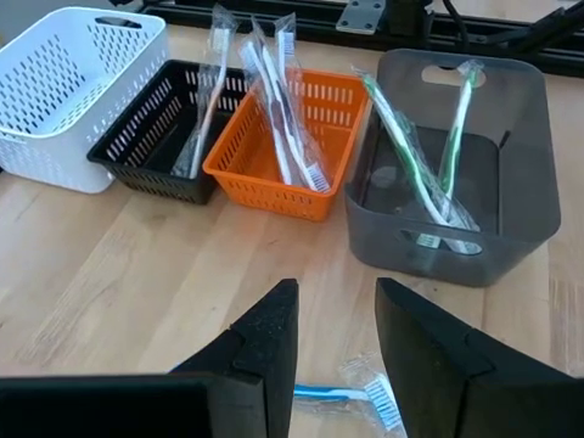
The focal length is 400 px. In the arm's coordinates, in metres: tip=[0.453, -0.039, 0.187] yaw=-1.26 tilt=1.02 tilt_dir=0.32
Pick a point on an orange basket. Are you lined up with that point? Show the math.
Orange basket: at (288, 145)
Going straight down, the gripper lands at: (319, 429)
Error right in the image ≈ -0.021 m
Error up in the image ≈ 0.221 m
Image right, in the arm's axes = (cos(yaw), sin(yaw)) = (cos(-1.26), sin(-1.26)) = (0.306, -0.952)
Image up, in the arm's axes = (-sin(yaw), cos(yaw)) = (0.952, 0.306)
Move = error right · image right + error up · image up = -0.021 · (0.306, -0.952) + 0.221 · (0.952, 0.306) = (0.204, 0.088) m
Target = tip + move = (0.453, -0.039) + (0.204, 0.088) = (0.657, 0.049) m
Length of the move = √(0.204² + 0.088²) = 0.222 m
Lined up (within 0.02 m)? 0.222 ≥ 0.02, so no
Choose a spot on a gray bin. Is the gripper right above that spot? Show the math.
Gray bin: at (483, 183)
Going straight down, the gripper lands at: (319, 429)
Error right in the image ≈ 0.157 m
Error up in the image ≈ 0.203 m
Image right, in the arm's axes = (cos(yaw), sin(yaw)) = (cos(-1.26), sin(-1.26)) = (0.306, -0.952)
Image up, in the arm's axes = (-sin(yaw), cos(yaw)) = (0.952, 0.306)
Move = error right · image right + error up · image up = 0.157 · (0.306, -0.952) + 0.203 · (0.952, 0.306) = (0.241, -0.087) m
Target = tip + move = (0.453, -0.039) + (0.241, -0.087) = (0.694, -0.126) m
Length of the move = √(0.241² + (-0.087)²) = 0.256 m
Lined up (within 0.02 m)? 0.256 ≥ 0.02, so no
